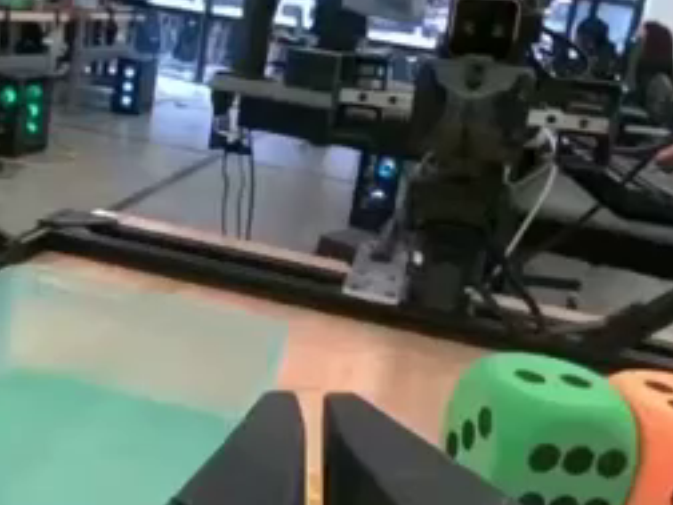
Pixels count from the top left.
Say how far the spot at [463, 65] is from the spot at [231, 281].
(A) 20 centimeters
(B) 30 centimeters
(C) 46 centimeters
B
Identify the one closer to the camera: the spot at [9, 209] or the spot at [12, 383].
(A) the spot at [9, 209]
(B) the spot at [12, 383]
B
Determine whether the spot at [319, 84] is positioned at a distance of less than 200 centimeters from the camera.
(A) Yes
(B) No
A
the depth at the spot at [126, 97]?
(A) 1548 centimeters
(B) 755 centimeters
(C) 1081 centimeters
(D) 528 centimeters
D
